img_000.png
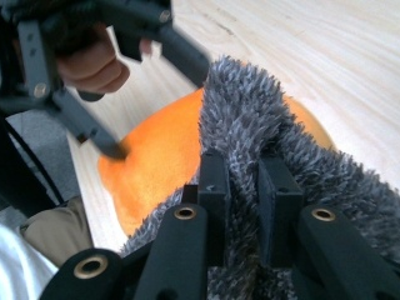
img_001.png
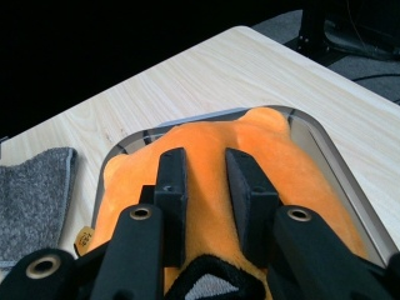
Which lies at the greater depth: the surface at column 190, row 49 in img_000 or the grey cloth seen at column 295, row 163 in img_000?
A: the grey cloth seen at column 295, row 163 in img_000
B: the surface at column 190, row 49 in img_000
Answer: B: the surface at column 190, row 49 in img_000
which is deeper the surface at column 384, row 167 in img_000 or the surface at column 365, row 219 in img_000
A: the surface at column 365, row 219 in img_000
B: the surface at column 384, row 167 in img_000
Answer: B: the surface at column 384, row 167 in img_000
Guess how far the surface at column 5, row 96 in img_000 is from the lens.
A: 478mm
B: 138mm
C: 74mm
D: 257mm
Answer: B: 138mm
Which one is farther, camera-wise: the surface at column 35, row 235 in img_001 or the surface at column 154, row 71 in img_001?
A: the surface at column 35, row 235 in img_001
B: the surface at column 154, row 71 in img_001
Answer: B: the surface at column 154, row 71 in img_001
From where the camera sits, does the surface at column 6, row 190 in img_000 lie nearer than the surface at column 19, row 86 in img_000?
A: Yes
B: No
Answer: B: No
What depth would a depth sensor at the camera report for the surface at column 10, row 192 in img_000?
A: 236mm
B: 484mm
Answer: B: 484mm
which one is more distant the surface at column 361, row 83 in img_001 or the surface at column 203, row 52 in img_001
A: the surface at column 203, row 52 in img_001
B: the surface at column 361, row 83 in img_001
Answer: B: the surface at column 361, row 83 in img_001
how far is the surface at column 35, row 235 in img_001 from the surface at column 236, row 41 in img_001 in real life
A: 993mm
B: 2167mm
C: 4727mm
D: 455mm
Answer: D: 455mm
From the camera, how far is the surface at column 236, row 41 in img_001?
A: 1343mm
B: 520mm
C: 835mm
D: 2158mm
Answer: B: 520mm
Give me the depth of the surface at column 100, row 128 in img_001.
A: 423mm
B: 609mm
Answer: A: 423mm
